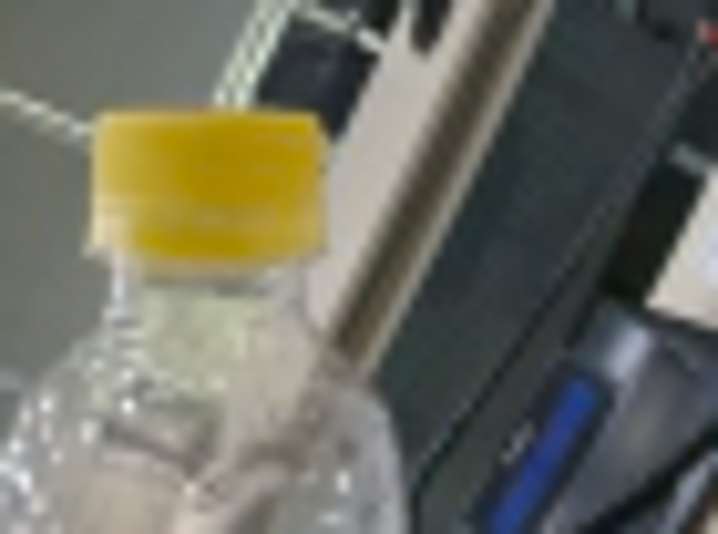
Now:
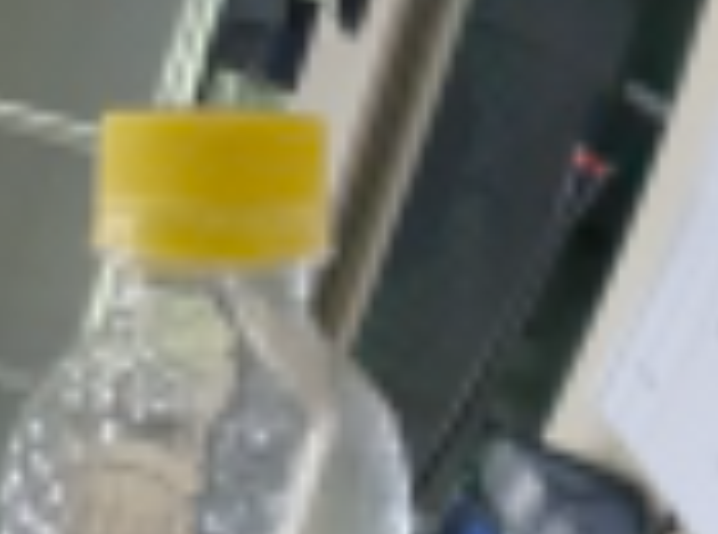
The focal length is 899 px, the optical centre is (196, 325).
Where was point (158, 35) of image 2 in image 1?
[212, 64]
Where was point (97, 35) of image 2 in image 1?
[150, 57]
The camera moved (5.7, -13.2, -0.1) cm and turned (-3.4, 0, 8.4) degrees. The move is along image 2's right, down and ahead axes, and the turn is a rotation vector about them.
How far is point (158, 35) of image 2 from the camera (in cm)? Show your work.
In image 1: (212, 64)
Lens distortion: too large to triangulate
Estimated depth ≈ 481.3 cm
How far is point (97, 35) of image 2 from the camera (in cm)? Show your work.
In image 1: (150, 57)
Lens distortion: too large to triangulate
Estimated depth ≈ 479.5 cm
